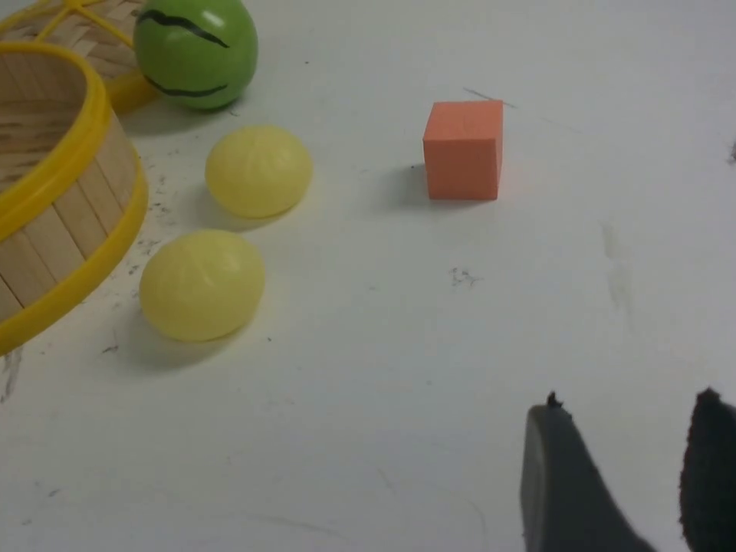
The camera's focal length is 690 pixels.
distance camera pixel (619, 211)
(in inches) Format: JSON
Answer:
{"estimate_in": 12.6}
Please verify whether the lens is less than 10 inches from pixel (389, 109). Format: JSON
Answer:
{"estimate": false}
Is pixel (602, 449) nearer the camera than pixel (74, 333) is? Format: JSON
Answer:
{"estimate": true}
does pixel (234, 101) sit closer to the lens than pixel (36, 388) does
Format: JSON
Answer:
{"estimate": false}
